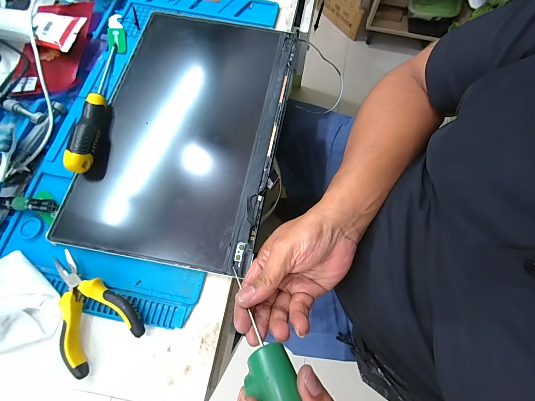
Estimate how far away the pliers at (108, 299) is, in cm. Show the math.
Edges: (66, 249), (81, 379)
Real size across the line of sight ≈ 13.4 cm
Size in pixels = √((81 − 66)² + (379 − 249)²) = 131 px
Focal length ≈ 270 px
Depth = focal length × real size ÷ size in pixels = 270 × 13.4 ÷ 131 = 27.6 cm
